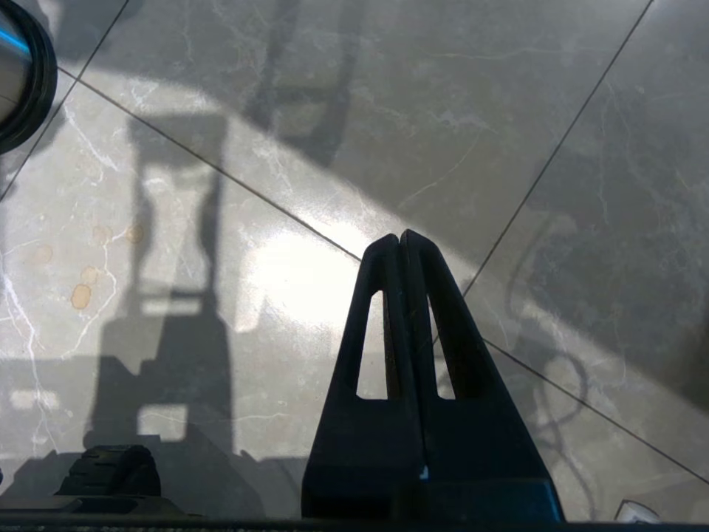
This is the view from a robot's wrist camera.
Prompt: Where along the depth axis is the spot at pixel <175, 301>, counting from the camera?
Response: 62.9 cm.

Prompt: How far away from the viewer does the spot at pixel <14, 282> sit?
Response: 64.3 cm.

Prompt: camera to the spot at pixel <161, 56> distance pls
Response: 63.9 cm.

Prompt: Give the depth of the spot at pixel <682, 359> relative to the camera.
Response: 58.5 cm.

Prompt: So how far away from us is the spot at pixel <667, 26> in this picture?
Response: 60.0 cm.

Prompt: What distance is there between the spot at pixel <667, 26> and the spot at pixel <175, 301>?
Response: 73.9 cm.

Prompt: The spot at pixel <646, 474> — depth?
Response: 58.2 cm.

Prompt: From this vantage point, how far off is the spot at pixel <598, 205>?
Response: 59.7 cm.

